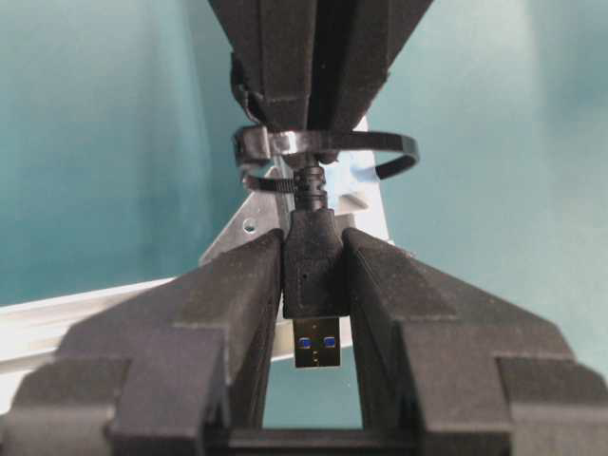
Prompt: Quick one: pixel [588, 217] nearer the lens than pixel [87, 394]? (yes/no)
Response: No

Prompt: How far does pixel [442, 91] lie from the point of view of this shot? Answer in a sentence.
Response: The camera is 228 millimetres from pixel [442, 91].

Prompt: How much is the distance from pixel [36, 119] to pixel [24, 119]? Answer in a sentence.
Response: It's about 4 millimetres.

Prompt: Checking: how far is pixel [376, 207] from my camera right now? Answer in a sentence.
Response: It's roughly 187 millimetres from the lens.

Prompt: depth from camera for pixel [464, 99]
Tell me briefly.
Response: Estimated at 229 millimetres.

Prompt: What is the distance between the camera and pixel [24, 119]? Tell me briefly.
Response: Roughly 208 millimetres from the viewpoint.

